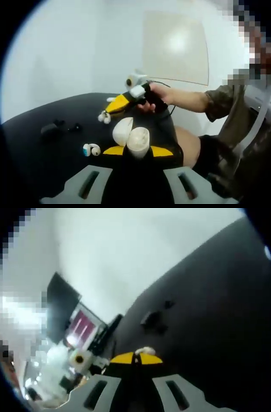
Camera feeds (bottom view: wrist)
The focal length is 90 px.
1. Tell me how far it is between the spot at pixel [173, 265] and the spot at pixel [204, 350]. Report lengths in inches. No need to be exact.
About 22 inches, straight-line.
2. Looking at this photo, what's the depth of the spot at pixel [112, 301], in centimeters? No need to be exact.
The spot at pixel [112, 301] sits about 125 centimeters away.
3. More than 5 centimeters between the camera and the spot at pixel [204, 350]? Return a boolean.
True
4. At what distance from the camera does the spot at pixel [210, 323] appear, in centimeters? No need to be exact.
9 centimeters, roughly.
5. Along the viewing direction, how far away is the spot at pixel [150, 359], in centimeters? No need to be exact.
Looks like 9 centimeters.
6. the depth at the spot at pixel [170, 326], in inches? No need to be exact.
I'd estimate 7 inches.
